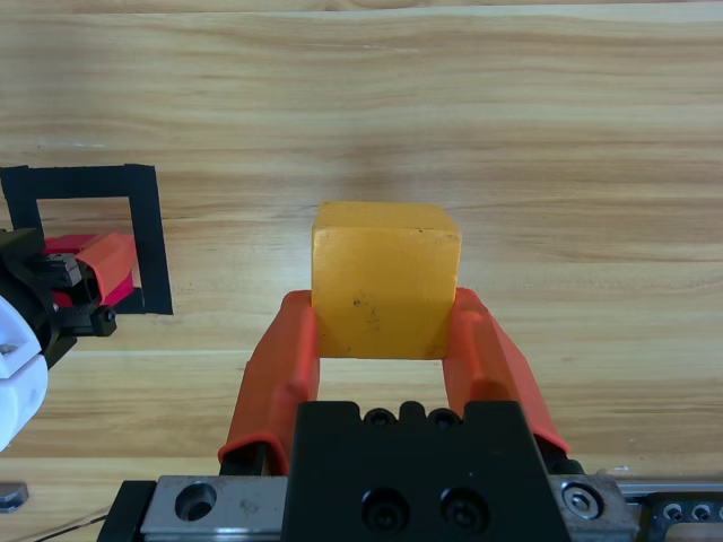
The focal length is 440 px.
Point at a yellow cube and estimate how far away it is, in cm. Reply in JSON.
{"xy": [385, 259], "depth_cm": 12.2}
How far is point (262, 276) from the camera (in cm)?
30.4
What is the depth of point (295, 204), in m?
0.29
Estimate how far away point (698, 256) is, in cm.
29.9
